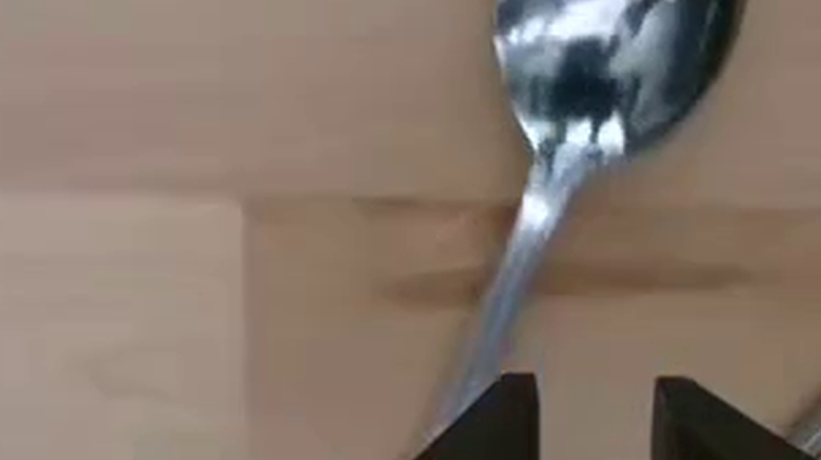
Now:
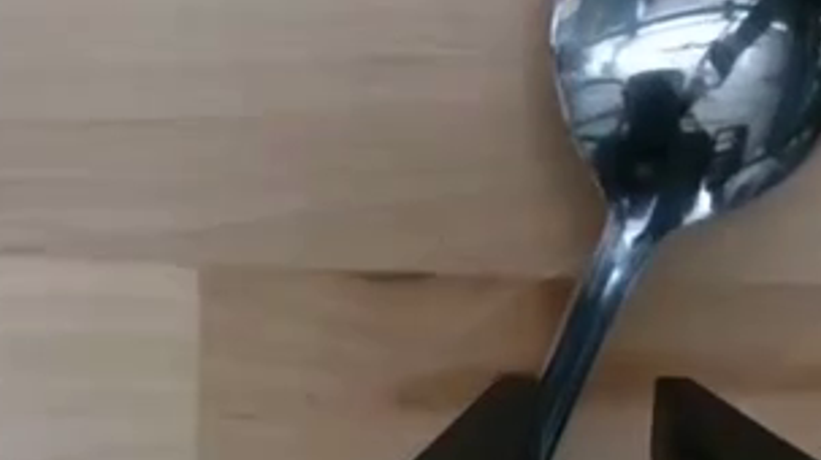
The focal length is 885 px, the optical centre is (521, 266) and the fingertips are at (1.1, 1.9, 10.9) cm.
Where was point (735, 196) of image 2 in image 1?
[642, 135]
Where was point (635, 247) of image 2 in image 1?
[559, 179]
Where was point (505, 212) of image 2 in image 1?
[463, 151]
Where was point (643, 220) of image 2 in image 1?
[570, 156]
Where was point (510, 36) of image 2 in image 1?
[464, 13]
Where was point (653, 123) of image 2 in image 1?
[576, 78]
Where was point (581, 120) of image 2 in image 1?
[518, 79]
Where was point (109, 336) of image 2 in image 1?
[176, 254]
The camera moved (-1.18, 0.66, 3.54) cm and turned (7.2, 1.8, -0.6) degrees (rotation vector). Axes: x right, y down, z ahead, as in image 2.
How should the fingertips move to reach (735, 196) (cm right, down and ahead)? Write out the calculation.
Same point in image 1: (642, 135)
Lens distortion: small
With the camera's turn undone = (642, 135) rotated by (-7.2, -1.8, 0.6) degrees = (613, 249)
Shift in x = 613 − 735 = -122 px
Pixels from centre = 613 − 521 = 92 px
Depth = (focal length × move right − pixels from centre × move ahead) / shift = (885 × (-1.18) − 92 × 3.54) / (-122) = (-1044.3 − 325.68) / (-122) = -1369.98 / (-122) = 11.2 cm
Right of the camera = (x − centre x) × depth / focal length = (735 − 521) × 11.2 / 885 = 2.7 cm
Down from the camera = (y − centre y) × depth / focal length = (196 − 266) × 11.2 / 885 = -0.9 cm
Offset = (right, down, depth) − fingertips = (2.7, -0.9, 11.2) − (1.1, 1.9, 10.9) = (1.6, -2.8, 0.3) cm
Between the fingers? no
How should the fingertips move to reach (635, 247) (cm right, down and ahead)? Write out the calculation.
Same point in image 1: (559, 179)
Lens distortion: small
With the camera's turn undone = (559, 179) rotated by (-7.2, -1.8, 0.6) degrees = (531, 291)
Shift in x = 531 − 635 = -104 px
Pixels from centre = 531 − 521 = 10 px
Depth = (focal length × move right − pixels from centre × move ahead) / shift = (885 × (-1.18) − 10 × 3.54) / (-104) = (-1044.3 − 35.4) / (-104) = -1079.7 / (-104) = 10.4 cm
Right of the camera = (x − centre x) × depth / focal length = (635 − 521) × 10.4 / 885 = 1.3 cm
Down from the camera = (y − centre y) × depth / focal length = (247 − 266) × 10.4 / 885 = -0.2 cm
Offset = (right, down, depth) − fingertips = (1.3, -0.2, 10.4) − (1.1, 1.9, 10.9) = (0.2, -2.1, -0.5) cm
Between the fingers? no
